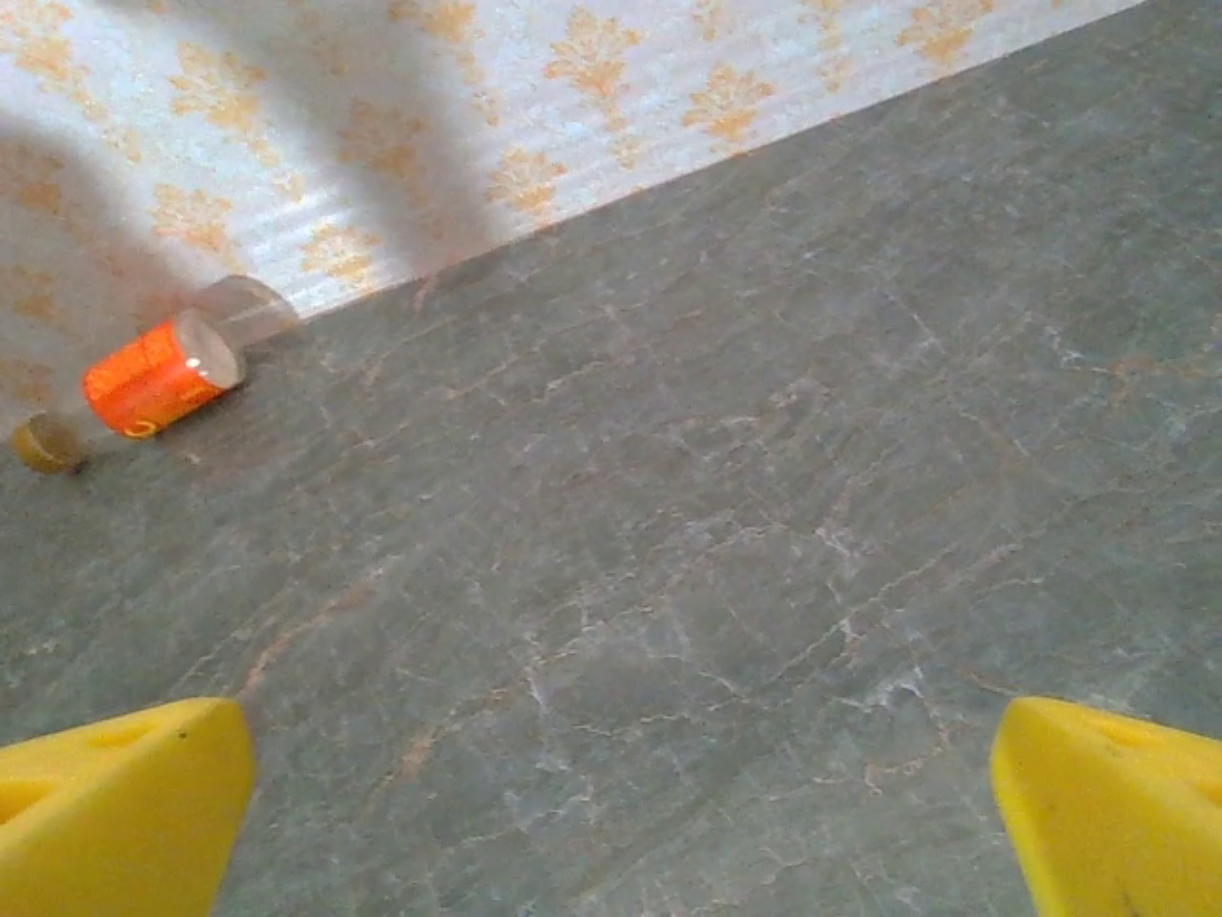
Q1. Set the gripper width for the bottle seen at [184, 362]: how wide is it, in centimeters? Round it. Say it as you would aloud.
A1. six centimetres

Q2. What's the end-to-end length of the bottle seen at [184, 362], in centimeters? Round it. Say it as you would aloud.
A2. twenty centimetres

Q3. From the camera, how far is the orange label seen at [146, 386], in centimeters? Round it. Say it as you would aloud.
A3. forty-nine centimetres

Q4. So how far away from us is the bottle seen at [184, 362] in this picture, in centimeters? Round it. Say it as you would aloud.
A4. forty-eight centimetres

